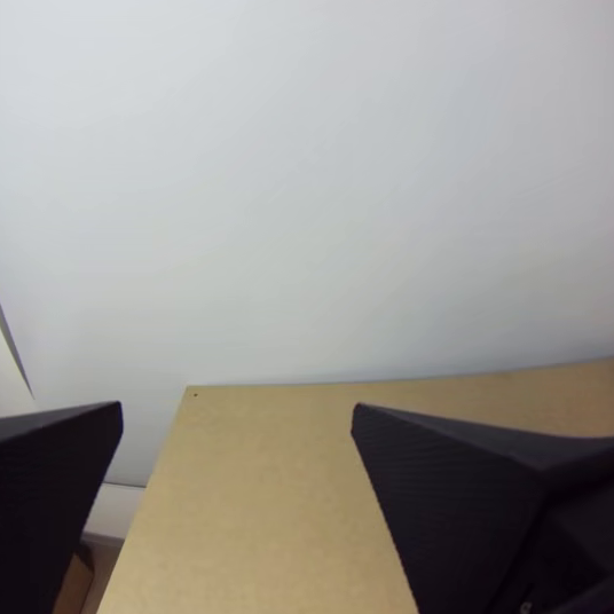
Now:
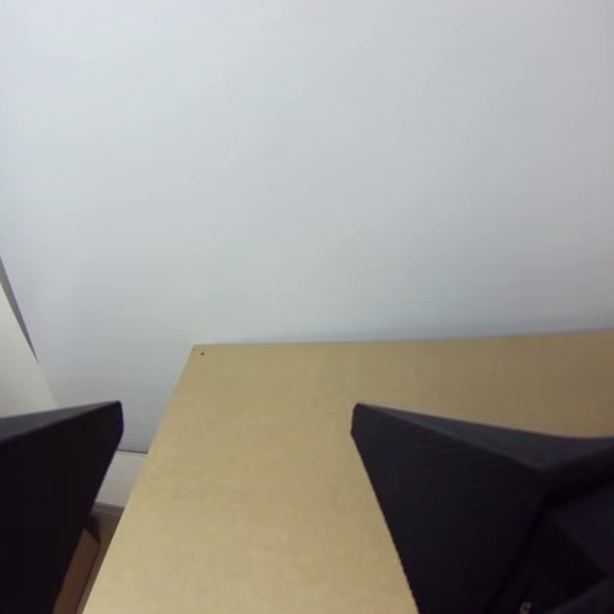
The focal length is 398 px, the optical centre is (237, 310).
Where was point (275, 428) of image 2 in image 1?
[266, 468]
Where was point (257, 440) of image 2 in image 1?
[248, 479]
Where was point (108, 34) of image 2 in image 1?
[107, 71]
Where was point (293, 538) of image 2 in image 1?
[284, 574]
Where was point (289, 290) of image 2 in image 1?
[281, 331]
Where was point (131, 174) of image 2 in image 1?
[127, 214]
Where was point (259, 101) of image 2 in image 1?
[256, 145]
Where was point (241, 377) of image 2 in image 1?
[232, 415]
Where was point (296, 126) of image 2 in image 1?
[291, 171]
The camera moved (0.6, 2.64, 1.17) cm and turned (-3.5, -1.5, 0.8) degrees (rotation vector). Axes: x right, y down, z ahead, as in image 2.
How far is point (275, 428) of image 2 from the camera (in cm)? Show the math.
Same point in image 1: (266, 468)
Lens distortion: too large to triangulate
Estimated depth ≈ 53.0 cm
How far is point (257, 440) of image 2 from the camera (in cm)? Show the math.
Same point in image 1: (248, 479)
Lens distortion: too large to triangulate
Estimated depth ≈ 51.6 cm
